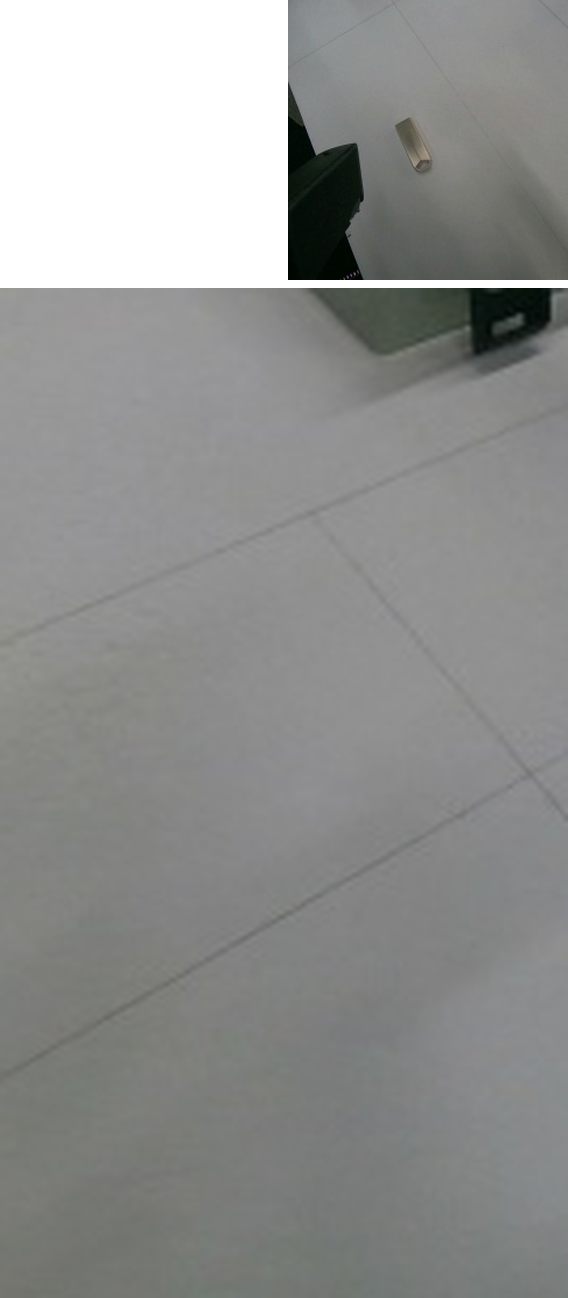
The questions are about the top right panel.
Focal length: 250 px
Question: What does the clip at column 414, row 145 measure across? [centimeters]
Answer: 1.3 centimeters.

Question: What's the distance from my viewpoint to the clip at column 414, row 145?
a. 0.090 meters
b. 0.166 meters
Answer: b

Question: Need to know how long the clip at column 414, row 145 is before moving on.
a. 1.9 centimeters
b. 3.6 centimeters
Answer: b

